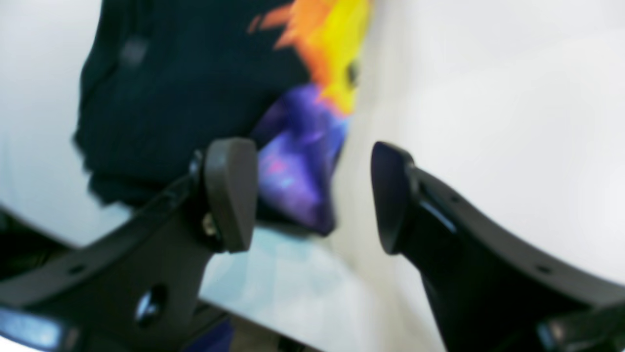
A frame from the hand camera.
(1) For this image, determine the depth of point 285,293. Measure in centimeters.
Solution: 19.3cm.
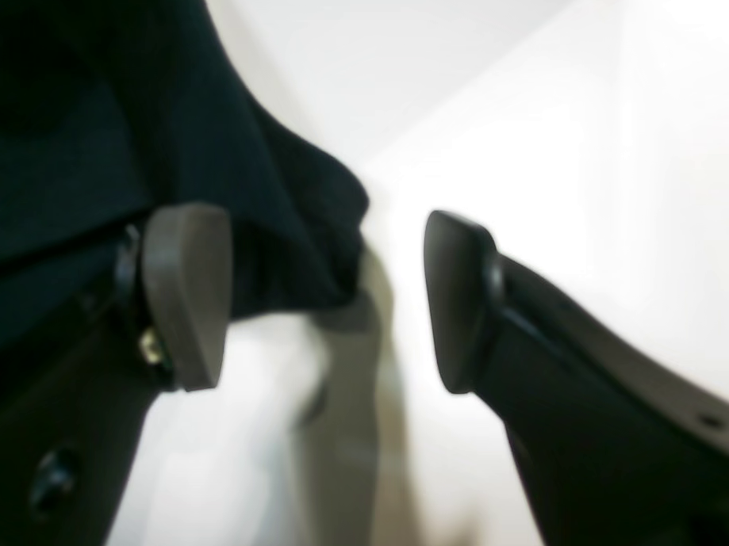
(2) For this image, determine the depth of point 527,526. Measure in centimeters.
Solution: 14.6cm.
